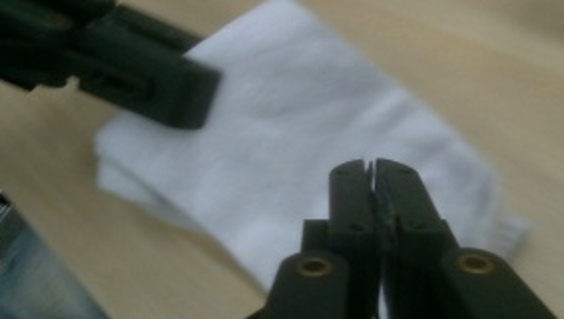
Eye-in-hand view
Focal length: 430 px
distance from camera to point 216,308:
181 mm.
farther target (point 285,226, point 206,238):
Point 206,238.
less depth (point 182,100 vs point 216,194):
Point 182,100.
